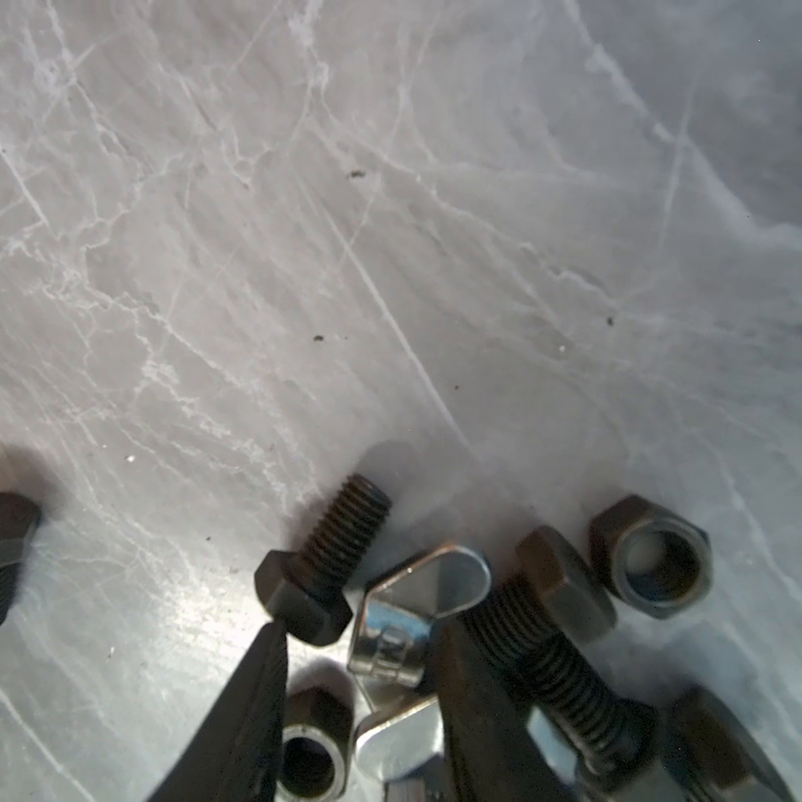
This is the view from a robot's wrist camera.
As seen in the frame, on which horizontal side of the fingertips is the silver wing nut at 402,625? Right.
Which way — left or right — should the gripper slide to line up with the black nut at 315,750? Left.
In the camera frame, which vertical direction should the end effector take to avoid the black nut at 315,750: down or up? Up.
